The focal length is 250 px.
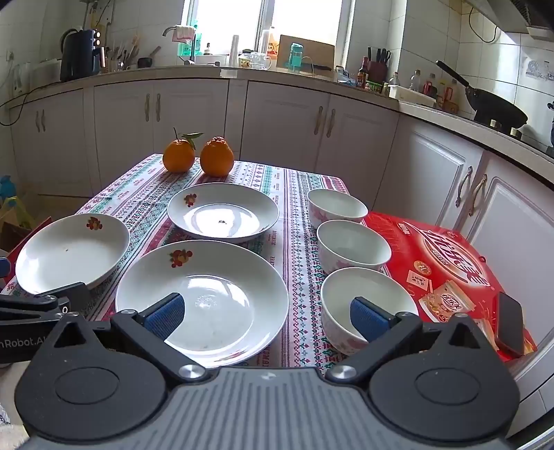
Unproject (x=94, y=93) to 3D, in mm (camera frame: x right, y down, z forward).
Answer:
(-910, -756, 965)

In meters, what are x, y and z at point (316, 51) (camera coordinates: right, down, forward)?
(0.297, -1.147, 1.262)

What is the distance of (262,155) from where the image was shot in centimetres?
121.9

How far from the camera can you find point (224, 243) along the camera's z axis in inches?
12.91

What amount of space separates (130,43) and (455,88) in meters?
2.080

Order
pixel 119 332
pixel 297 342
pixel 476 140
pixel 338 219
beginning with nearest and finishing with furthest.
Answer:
pixel 119 332 < pixel 297 342 < pixel 338 219 < pixel 476 140

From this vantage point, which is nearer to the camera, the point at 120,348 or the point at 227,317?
the point at 120,348

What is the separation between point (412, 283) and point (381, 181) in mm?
1038

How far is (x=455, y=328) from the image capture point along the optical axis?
2.60 inches

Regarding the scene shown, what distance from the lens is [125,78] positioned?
0.936 meters

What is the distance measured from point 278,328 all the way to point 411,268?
1.022 ft

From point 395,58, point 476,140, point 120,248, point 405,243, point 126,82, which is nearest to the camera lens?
point 120,248

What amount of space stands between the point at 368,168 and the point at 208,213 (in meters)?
1.060

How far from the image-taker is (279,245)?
39.8 cm

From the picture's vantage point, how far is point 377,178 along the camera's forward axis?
4.158 feet

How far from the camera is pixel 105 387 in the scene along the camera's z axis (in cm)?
4.3

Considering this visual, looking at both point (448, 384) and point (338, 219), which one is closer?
point (448, 384)

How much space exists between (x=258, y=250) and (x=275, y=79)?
3.077 ft

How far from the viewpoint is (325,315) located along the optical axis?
0.753 ft

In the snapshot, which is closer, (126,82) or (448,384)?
(448,384)

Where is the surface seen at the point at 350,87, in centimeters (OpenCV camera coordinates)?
(37.2, -68.3, 98.7)

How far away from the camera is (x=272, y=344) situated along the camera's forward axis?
249mm

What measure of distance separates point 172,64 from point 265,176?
1328 mm
